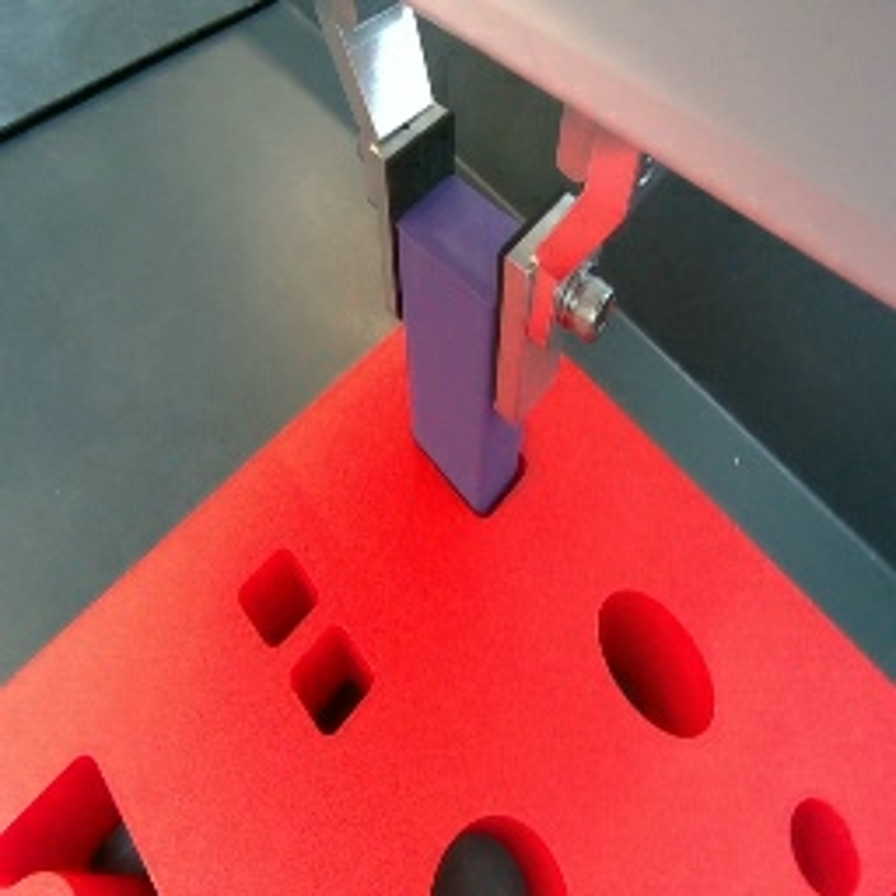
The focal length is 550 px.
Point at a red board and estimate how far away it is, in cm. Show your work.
Position in the image: (337, 670)
Edge pixels: (85, 615), (817, 615)
Span in the image = 817 - 85 = 732 px
Actual span ≈ 21.8 cm
Depth = focal length * actual span / span in the image = 550 * 21.8 / 732 = 16.4 cm
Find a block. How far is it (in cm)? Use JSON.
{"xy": [453, 239], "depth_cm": 13.1}
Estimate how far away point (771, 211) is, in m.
0.06
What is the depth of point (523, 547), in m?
0.17
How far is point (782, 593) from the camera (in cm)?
17.0
